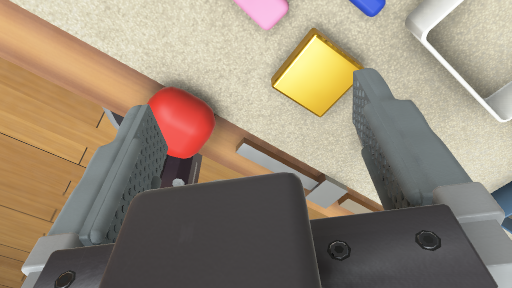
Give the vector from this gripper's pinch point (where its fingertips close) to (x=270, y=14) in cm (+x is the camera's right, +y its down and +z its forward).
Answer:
(1.3, -8.4, 9.2)

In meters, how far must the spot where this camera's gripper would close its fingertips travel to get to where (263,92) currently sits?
0.15

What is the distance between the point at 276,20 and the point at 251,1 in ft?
0.08

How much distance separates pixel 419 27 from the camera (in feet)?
0.79

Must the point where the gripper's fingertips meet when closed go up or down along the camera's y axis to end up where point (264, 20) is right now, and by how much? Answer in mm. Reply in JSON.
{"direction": "up", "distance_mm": 81}

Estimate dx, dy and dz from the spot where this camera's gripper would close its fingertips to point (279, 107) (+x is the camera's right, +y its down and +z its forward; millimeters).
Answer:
(24, -20, 157)

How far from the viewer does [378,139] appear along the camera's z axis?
109 millimetres

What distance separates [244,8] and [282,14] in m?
0.03

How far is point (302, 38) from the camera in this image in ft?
0.89

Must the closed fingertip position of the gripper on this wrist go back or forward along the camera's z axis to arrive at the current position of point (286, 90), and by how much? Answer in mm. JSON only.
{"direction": "forward", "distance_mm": 129}

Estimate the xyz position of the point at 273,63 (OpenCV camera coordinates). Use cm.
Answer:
(1.5, -7.1, 28.5)

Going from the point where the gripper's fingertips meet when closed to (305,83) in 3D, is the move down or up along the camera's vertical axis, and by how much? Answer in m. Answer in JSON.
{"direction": "up", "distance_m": 0.037}

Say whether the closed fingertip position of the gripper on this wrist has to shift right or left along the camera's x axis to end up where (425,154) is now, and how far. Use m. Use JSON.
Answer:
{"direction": "right", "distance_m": 0.052}

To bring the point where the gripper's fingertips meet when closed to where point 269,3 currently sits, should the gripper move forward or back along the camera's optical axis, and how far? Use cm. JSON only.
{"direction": "forward", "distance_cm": 8.6}

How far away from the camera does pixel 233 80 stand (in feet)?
0.97

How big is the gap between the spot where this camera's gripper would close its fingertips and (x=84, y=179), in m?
0.08

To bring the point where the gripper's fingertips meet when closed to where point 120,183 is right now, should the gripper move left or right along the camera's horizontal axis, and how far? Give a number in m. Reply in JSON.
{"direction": "left", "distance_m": 0.046}

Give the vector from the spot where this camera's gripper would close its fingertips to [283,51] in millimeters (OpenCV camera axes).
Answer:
(25, -64, 121)

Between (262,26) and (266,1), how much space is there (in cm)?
1.9

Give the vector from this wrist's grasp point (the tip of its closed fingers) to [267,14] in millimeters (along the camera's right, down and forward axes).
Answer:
(10, -84, 92)
